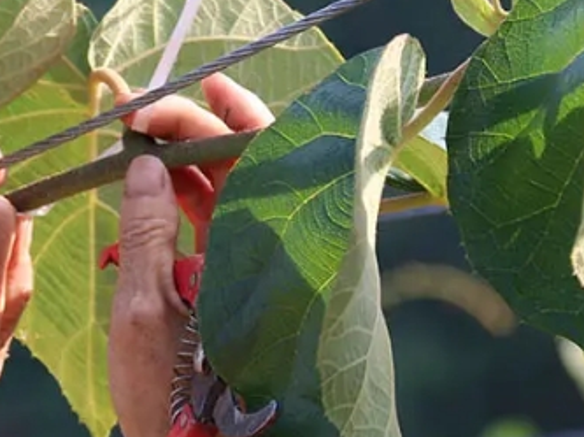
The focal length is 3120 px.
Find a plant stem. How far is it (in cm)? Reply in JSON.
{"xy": [435, 104], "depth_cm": 104.7}
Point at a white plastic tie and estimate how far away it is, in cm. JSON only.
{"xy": [172, 46], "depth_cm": 126.8}
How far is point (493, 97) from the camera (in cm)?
98.0
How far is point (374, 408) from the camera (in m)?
0.954
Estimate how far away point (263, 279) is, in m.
1.006
